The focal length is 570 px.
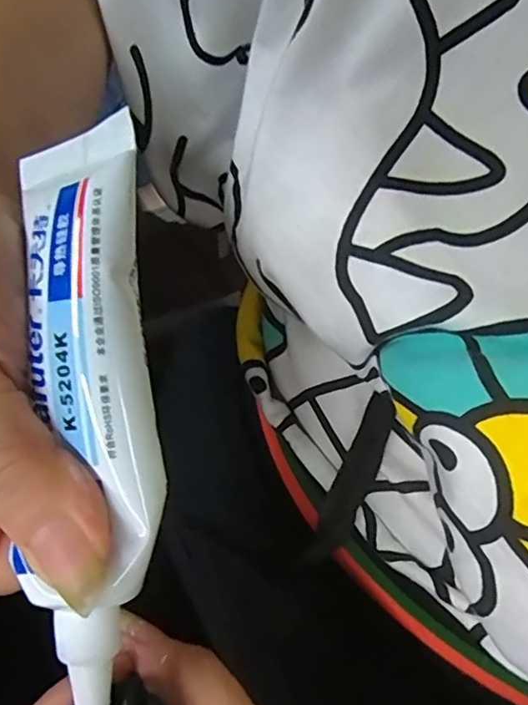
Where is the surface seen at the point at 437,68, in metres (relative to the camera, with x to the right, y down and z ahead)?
(0.052, -0.085, 0.186)

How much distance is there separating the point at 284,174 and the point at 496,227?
7.4 centimetres

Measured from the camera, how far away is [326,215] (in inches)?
7.85

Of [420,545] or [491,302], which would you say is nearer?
[491,302]

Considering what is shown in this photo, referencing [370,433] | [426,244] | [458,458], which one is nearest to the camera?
[458,458]

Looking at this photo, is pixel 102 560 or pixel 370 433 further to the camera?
pixel 370 433

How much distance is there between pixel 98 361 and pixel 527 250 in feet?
0.42

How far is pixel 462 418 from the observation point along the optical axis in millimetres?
160

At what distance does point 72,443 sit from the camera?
127mm

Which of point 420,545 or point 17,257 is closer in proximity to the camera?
point 17,257

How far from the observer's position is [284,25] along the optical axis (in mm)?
225

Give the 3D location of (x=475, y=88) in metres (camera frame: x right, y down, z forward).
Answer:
(0.062, -0.077, 0.182)

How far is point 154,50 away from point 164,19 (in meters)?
0.01

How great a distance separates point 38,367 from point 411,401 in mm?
107

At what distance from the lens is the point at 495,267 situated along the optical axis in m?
0.18

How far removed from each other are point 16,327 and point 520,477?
0.13m

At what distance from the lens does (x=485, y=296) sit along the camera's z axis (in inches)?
6.86

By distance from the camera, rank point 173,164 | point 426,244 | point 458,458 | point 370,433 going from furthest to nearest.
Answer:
point 173,164 → point 370,433 → point 426,244 → point 458,458

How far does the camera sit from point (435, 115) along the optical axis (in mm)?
189

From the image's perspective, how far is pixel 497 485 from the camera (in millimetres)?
150

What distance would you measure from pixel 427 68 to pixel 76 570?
174 mm

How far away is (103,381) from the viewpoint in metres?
0.13

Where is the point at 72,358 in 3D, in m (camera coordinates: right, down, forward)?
(-0.042, 0.002, 0.126)
